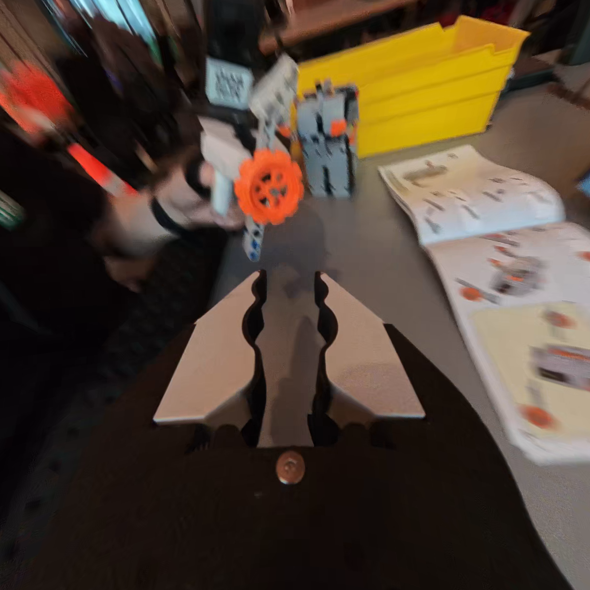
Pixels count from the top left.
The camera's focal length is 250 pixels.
Check whether the distance from the camera to pixel (578, 28) is below 0.24 metres. Format: JSON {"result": false}
Say the depth of pixel (326, 291). In meters, please. Format: JSON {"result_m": 0.12}
What depth does the camera see pixel (525, 43) at in meters? Format: JSON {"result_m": 2.22}
Estimate depth: pixel (295, 11). In meters, please. Format: JSON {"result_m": 2.05}
How far away does pixel (85, 479) sit from the point where this was shot in meters? Format: JSON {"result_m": 0.05}
What's the distance to pixel (225, 189) from the camera position in meters? Format: JSON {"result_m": 0.18}
